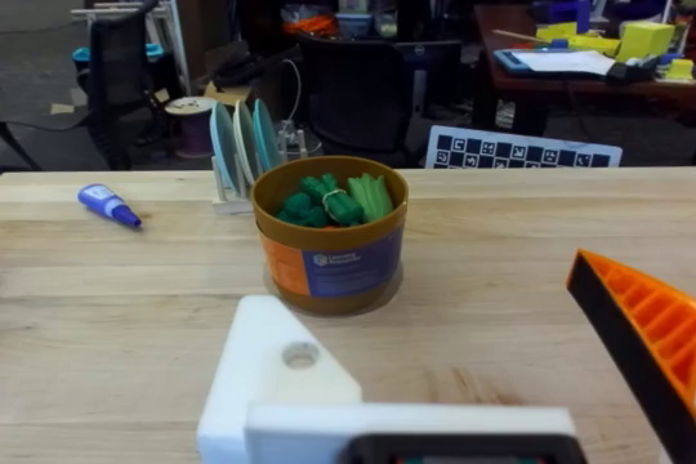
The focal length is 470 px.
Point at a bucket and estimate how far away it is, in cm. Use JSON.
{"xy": [333, 264], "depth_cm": 38.3}
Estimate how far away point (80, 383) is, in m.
0.36
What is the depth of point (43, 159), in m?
1.48
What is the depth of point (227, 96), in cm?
302.9
